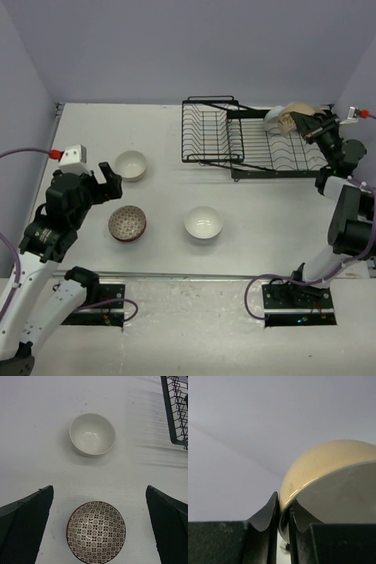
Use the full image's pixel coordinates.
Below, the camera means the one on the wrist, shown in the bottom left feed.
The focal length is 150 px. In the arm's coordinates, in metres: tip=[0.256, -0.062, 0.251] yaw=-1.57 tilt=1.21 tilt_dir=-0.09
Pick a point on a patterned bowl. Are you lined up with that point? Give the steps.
Patterned bowl: at (96, 531)
Where the gripper would land if lowered straight down: (79, 513)
Error right in the image: about 0.043 m
Error up in the image: about -0.035 m
Image right, in the arm's axes = (cos(yaw), sin(yaw)) = (cos(-1.57), sin(-1.57)) = (0.001, -1.000)
Image up, in the arm's axes = (-sin(yaw), cos(yaw)) = (1.000, 0.001)
Move = error right * image right + error up * image up = 0.043 * (0.001, -1.000) + (-0.035) * (1.000, 0.001) = (-0.035, -0.043) m
Target = tip + move = (0.256, -0.062) + (-0.035, -0.043) = (0.221, -0.105) m
Distance to move = sqrt((-0.035)^2 + (-0.043)^2) = 0.055 m
Lined up (within 0.02 m)? 0.055 >= 0.02, so no
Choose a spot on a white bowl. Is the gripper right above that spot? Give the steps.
White bowl: at (92, 434)
Where the gripper would land if lowered straight down: (79, 513)
Error right in the image: about 0.027 m
Error up in the image: about 0.224 m
Image right, in the arm's axes = (cos(yaw), sin(yaw)) = (cos(-1.57), sin(-1.57)) = (0.001, -1.000)
Image up, in the arm's axes = (-sin(yaw), cos(yaw)) = (1.000, 0.001)
Move = error right * image right + error up * image up = 0.027 * (0.001, -1.000) + 0.224 * (1.000, 0.001) = (0.224, -0.027) m
Target = tip + move = (0.256, -0.062) + (0.224, -0.027) = (0.480, -0.089) m
Distance to move = sqrt(0.224^2 + (-0.027)^2) = 0.226 m
Lined up (within 0.02 m)? 0.226 >= 0.02, so no
